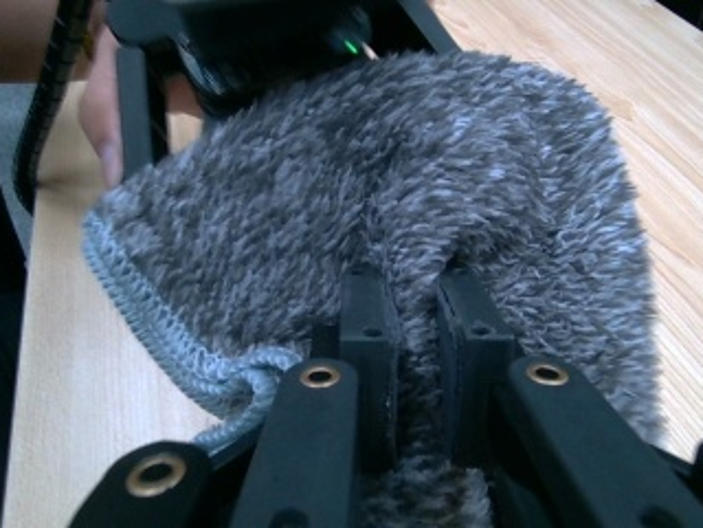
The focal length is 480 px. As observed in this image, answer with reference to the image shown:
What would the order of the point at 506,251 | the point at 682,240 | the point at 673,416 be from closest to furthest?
the point at 506,251 → the point at 673,416 → the point at 682,240

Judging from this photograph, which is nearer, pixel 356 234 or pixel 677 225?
pixel 356 234

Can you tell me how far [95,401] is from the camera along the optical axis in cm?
20.7

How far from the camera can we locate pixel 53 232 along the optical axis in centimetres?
26.2

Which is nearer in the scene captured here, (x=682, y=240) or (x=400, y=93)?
(x=400, y=93)

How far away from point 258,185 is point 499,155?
4.8cm

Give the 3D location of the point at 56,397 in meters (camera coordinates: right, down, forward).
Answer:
(-0.126, 0.057, 0.207)

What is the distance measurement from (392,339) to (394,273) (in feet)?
0.068

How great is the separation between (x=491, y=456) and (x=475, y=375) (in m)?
0.014

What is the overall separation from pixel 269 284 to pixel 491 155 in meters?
0.050

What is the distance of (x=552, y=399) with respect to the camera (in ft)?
0.206

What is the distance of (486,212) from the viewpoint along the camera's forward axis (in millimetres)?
93

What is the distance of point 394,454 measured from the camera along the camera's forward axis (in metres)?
0.077

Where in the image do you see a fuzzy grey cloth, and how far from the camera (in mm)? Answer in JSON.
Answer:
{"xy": [385, 185], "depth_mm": 92}

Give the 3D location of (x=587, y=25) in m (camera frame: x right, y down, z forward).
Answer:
(0.234, -0.237, 0.463)

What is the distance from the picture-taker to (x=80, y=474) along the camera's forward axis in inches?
7.45

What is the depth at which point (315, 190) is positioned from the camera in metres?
0.090

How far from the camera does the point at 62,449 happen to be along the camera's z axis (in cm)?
19.4
